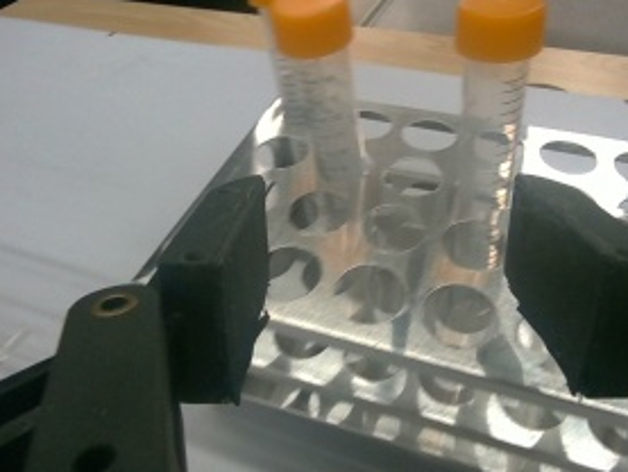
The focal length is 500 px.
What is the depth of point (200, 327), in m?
0.074
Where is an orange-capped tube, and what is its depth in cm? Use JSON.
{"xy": [309, 10], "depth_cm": 12.1}
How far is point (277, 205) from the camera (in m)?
0.152
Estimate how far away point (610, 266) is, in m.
0.070
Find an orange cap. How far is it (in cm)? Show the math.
Pixel: (502, 14)
Opposite edges: (456, 26), (542, 26)
Size in pixels = 542 - 456 = 86 px
True size ~ 2.0 cm
Distance = focal length * true size / size in pixels = 500 * 2.0 / 86 = 11.6 cm
